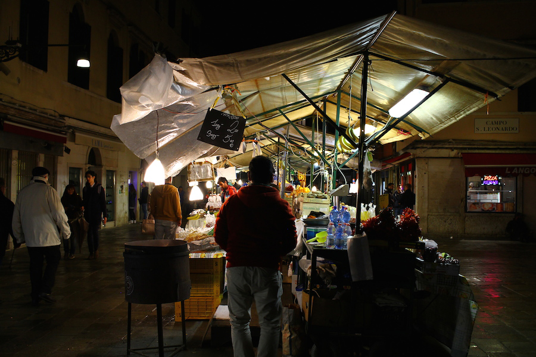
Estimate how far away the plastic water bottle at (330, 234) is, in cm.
460.2
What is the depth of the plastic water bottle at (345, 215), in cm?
601.6
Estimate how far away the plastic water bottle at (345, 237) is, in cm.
503.1
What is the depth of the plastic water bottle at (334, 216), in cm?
644.1
